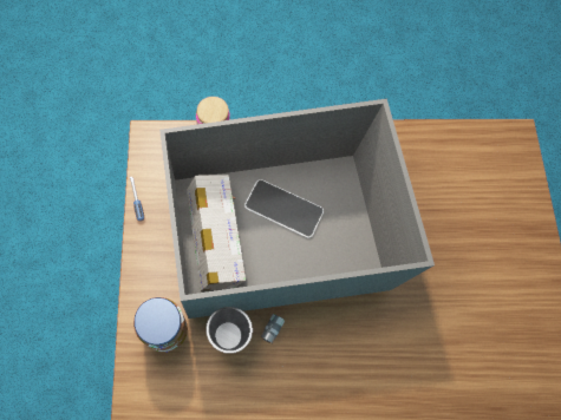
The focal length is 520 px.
Report the depth value at the spot at x=254, y=261. Give it in centimeters. -> Roughly 104.9 cm
For this image, determine the depth of the spot at x=214, y=35. Give it in centimeters. -> Roughly 215.0 cm
depth check: the jar located at x=161, y=325 beyond the phone located at x=284, y=208? True or false? -> False
Please report the distance between the lens and the box located at x=215, y=233. Give it in centimeters. -> Roughly 97.5 cm
